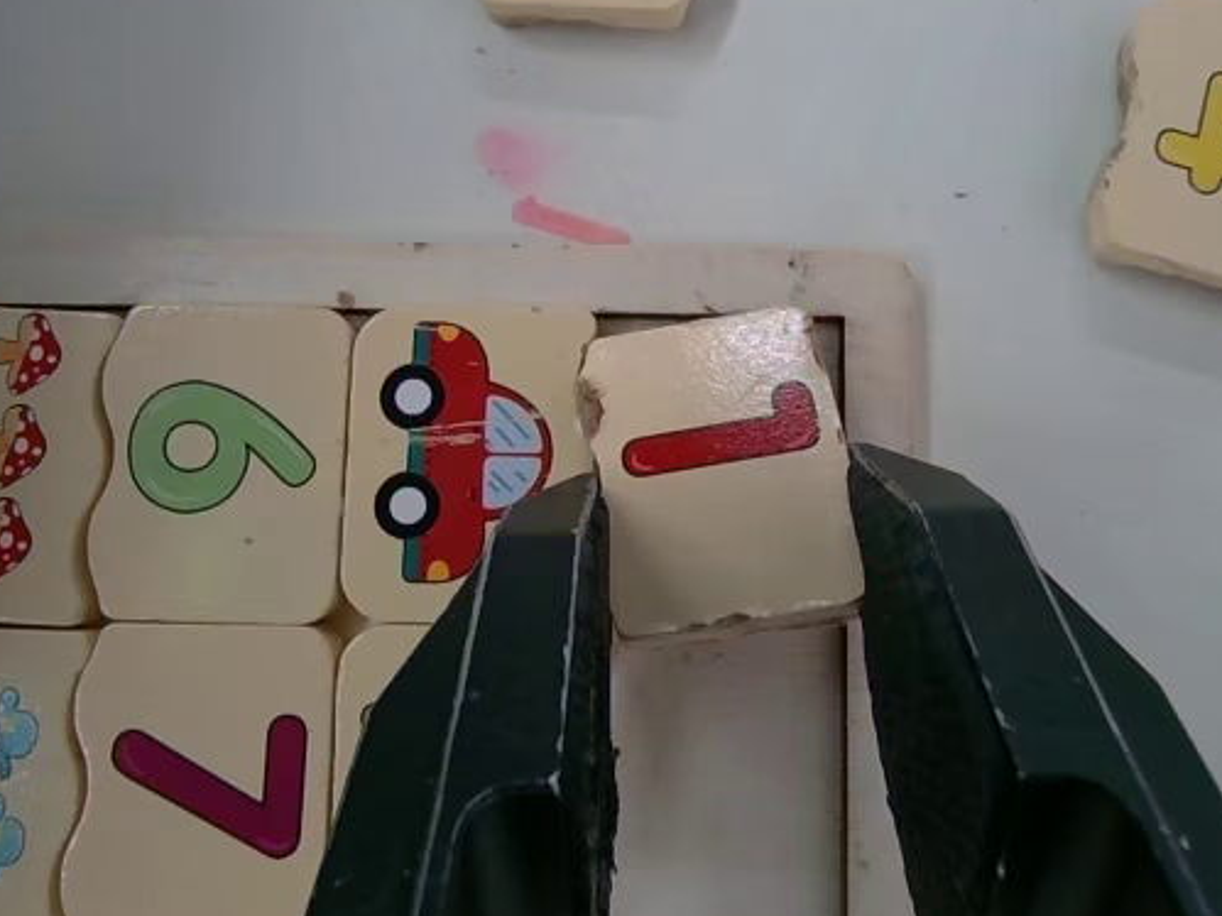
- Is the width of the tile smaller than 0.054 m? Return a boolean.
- true
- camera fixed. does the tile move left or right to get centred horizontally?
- right
